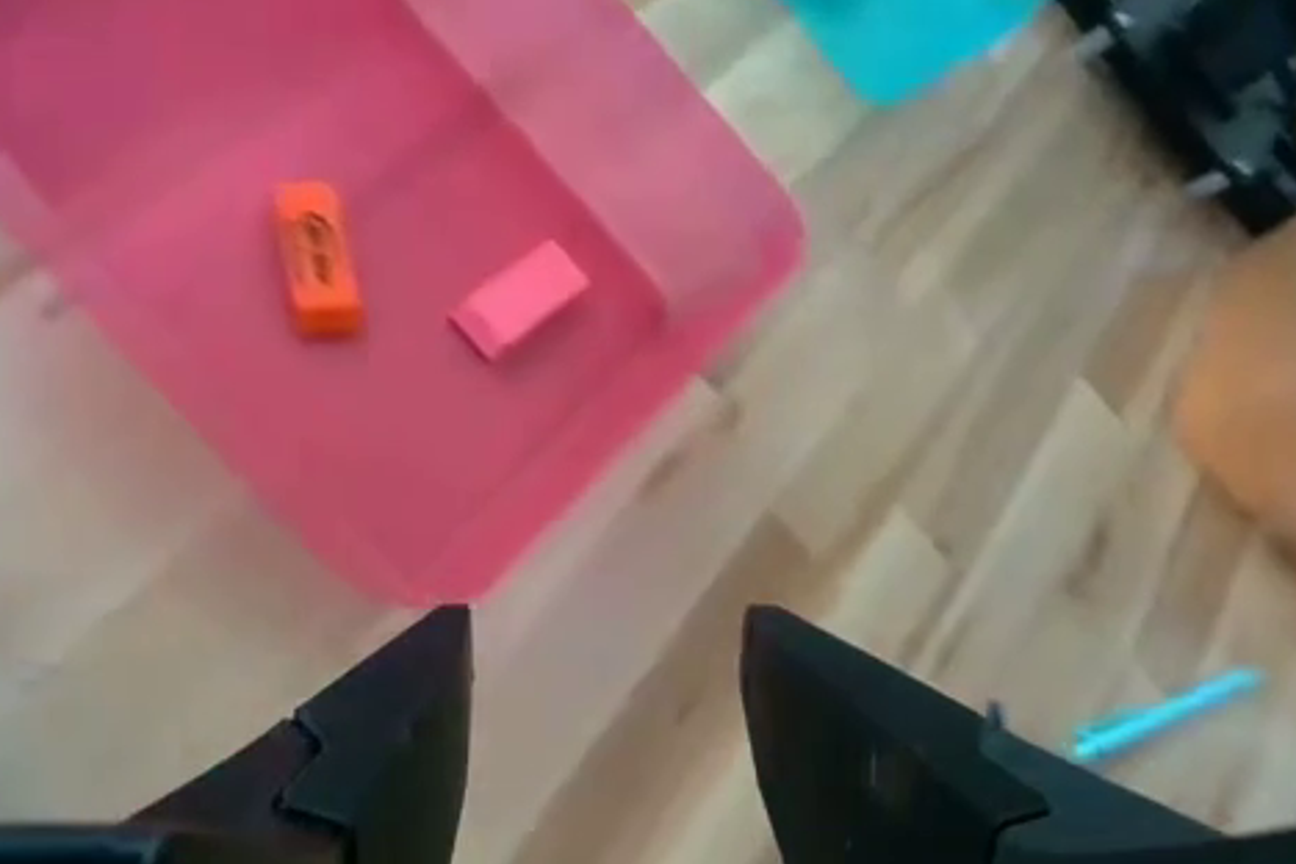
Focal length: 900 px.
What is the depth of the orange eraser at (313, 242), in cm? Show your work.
Actual span ≈ 5.4 cm
Opposite edges: (302, 181), (332, 339)
Span in the image = √((332 − 302)² + (339 − 181)²) = 161 px
Depth = focal length × actual span ÷ span in the image = 900 × 5.4 ÷ 161 = 30.2 cm
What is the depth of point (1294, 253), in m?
0.475
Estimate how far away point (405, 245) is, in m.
0.315
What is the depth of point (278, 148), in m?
0.304
